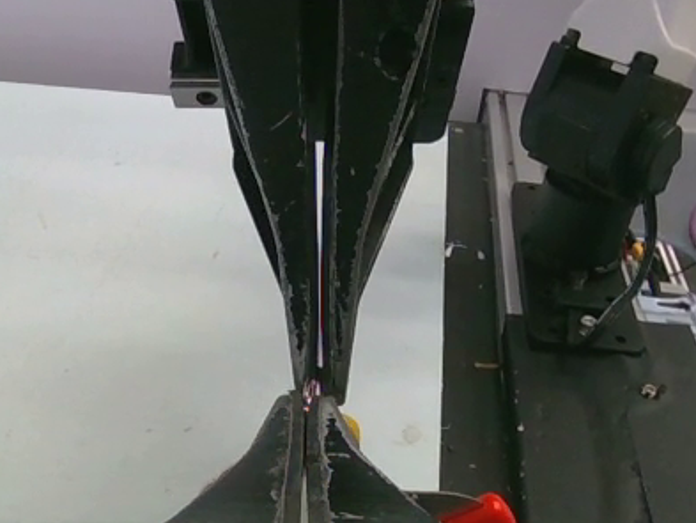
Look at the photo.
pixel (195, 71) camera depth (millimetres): 193
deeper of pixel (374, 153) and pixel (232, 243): pixel (232, 243)
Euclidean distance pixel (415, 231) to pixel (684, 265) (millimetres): 198
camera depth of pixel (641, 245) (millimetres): 529
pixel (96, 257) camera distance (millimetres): 478
